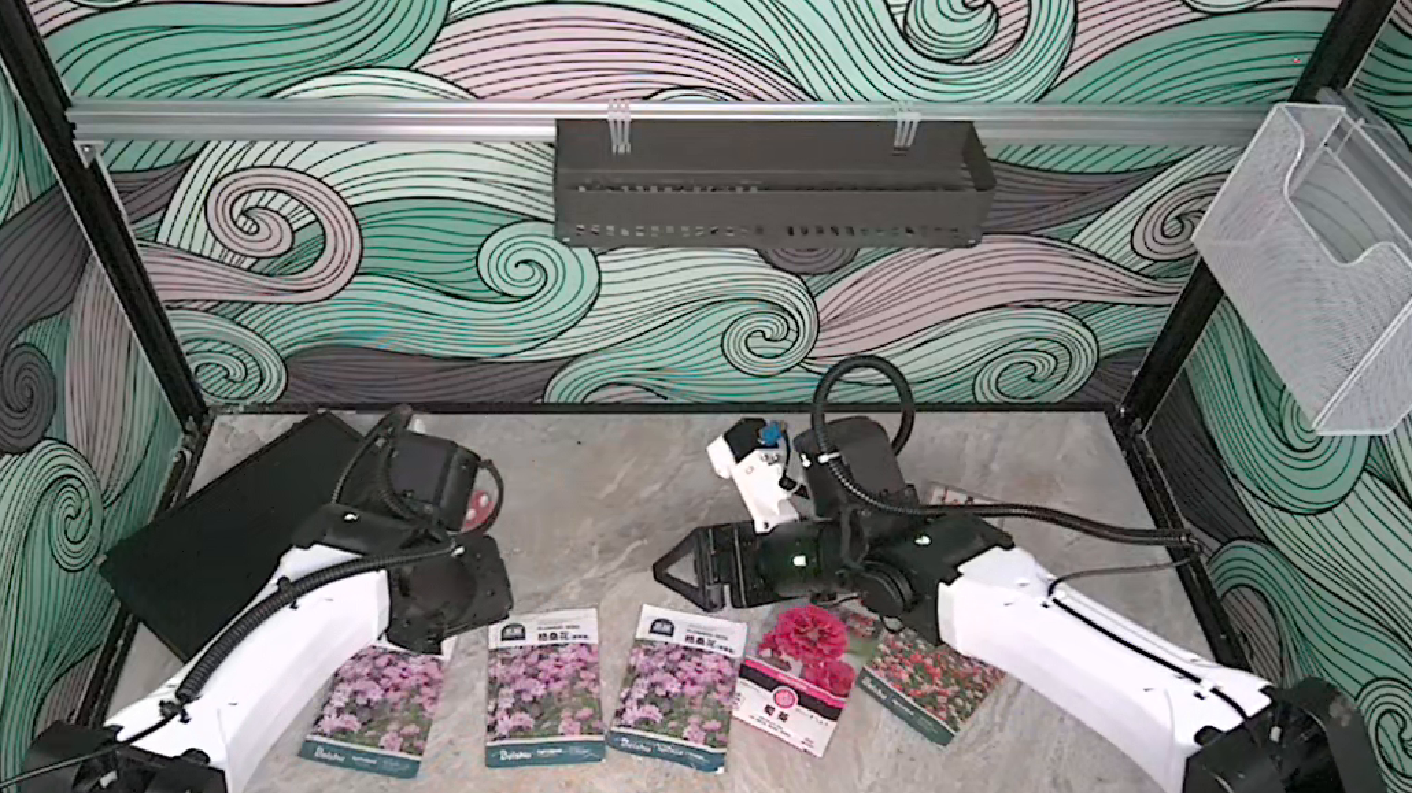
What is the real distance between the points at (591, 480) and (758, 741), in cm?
37.1
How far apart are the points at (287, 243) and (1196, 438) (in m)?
1.063
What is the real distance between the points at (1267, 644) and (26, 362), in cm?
127.1
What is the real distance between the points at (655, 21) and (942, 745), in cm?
72.4
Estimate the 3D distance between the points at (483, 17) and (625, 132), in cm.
16.5
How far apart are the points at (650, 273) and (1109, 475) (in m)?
0.592
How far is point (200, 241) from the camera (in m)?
1.093
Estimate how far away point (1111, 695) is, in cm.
52.4
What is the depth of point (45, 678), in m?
0.971
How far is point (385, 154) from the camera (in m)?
1.028
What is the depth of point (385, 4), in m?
0.904
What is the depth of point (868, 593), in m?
0.659
